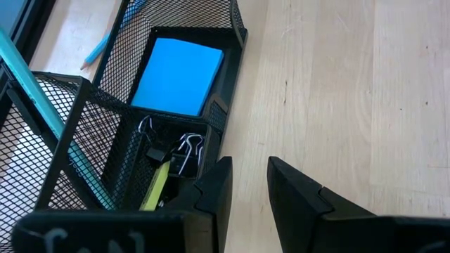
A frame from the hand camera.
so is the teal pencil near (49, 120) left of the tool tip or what yes
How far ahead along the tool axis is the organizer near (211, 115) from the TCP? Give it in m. 0.068
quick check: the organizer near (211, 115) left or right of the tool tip left
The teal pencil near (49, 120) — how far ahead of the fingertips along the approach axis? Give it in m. 0.039
